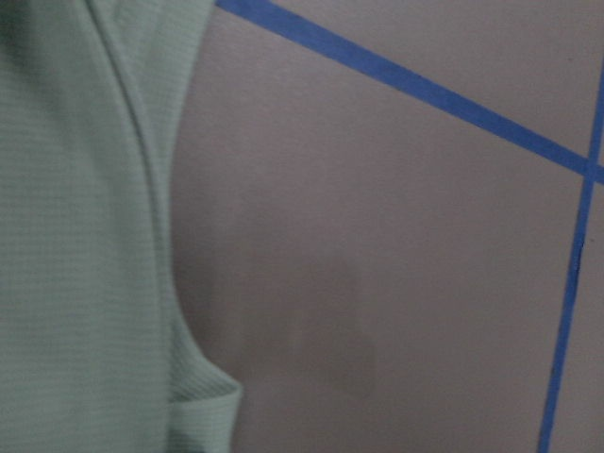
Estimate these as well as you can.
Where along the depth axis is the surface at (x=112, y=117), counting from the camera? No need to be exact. ~13 cm.
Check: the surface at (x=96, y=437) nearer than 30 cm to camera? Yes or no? Yes.
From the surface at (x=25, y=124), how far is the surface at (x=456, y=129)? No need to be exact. ~17 cm.
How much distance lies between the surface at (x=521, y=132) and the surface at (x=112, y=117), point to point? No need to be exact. ~19 cm.
